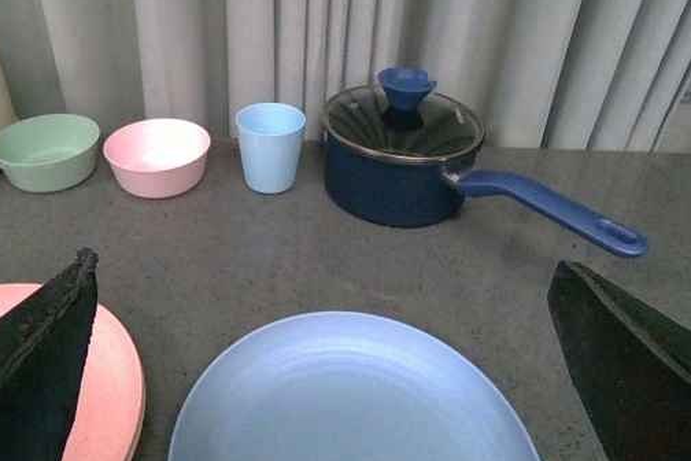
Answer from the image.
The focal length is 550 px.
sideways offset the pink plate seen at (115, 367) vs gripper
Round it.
left 12 cm
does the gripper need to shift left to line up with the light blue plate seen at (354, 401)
no
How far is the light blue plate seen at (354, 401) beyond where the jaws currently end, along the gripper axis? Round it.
about 17 cm
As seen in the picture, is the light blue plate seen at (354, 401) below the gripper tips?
yes
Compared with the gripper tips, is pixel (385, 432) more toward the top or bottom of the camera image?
bottom
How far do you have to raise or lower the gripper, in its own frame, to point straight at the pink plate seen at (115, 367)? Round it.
down 24 cm
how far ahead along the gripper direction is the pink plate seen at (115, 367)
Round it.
about 17 cm
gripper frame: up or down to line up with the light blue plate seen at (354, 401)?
down
